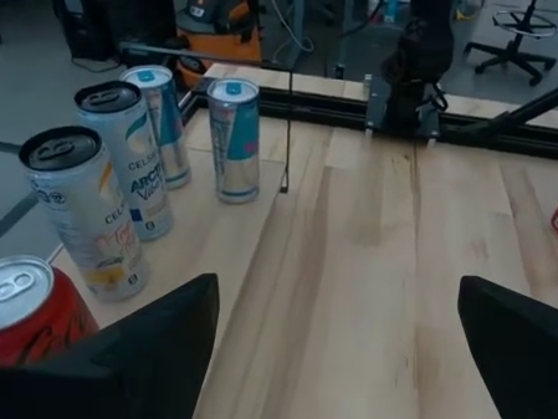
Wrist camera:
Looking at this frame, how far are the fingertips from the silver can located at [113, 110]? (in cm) 30.1 cm
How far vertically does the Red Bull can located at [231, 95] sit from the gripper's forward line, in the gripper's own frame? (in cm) up by 4.3 cm
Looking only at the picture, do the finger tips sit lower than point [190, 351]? nope
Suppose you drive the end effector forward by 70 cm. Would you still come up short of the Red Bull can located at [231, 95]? nope
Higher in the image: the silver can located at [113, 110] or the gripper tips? the silver can located at [113, 110]
